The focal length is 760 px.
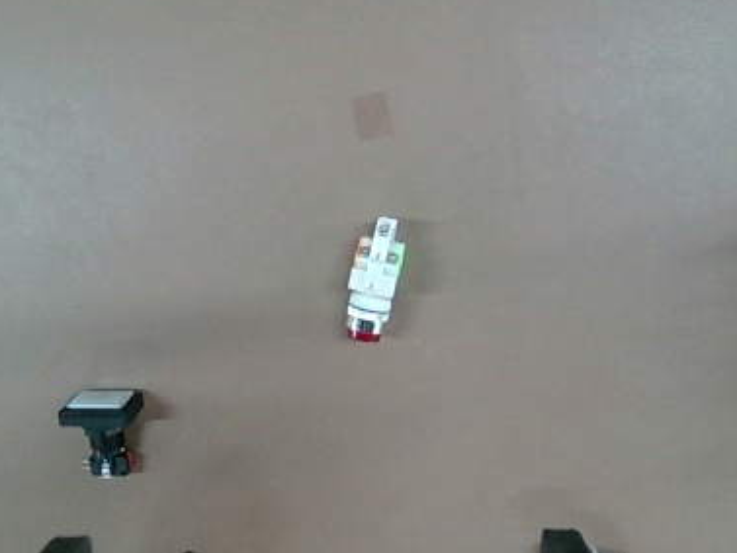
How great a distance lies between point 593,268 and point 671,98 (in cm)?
12.2

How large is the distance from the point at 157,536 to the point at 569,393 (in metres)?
0.323

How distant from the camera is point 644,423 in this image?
521 mm

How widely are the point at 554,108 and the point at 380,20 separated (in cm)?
13.0

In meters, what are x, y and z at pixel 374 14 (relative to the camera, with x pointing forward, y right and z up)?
(0.505, 0.004, 0.176)

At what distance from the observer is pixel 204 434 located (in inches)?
21.92

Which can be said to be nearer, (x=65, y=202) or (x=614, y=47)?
(x=614, y=47)

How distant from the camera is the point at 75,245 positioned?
0.548 metres

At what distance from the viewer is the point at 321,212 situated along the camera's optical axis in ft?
1.726

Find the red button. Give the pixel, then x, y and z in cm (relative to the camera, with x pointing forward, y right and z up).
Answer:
(374, 286), at (49.6, 0.4, -0.6)

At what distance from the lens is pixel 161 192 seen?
0.537m

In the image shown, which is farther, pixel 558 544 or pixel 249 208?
pixel 249 208

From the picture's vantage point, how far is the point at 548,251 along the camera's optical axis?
51.4 cm

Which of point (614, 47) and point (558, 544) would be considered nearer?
point (558, 544)

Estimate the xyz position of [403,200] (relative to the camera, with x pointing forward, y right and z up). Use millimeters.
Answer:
(519, 24, 52)

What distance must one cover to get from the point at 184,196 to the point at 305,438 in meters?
0.194

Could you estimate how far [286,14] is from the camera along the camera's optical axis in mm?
511

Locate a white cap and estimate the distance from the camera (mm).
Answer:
(104, 421), 527 mm

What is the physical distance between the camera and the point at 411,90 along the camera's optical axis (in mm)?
509
